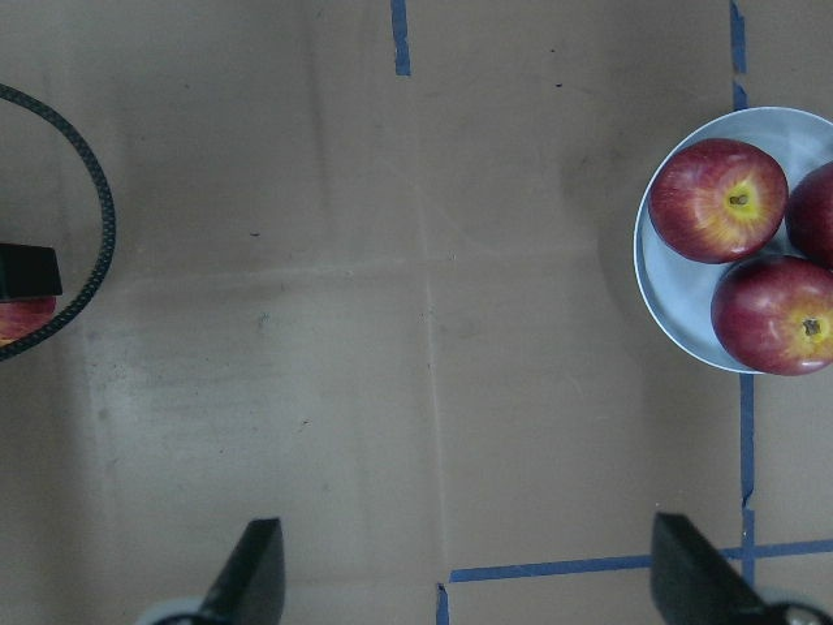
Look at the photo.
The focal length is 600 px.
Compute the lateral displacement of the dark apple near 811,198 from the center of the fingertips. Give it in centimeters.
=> right: 23.7 cm
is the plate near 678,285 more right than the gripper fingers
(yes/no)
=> yes
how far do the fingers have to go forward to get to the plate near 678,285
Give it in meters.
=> ~0.266 m
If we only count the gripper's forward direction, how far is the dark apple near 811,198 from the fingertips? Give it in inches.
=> ~9.1 in
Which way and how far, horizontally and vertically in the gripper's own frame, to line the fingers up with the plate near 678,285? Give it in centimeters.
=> right: 16.8 cm, up: 5.3 cm
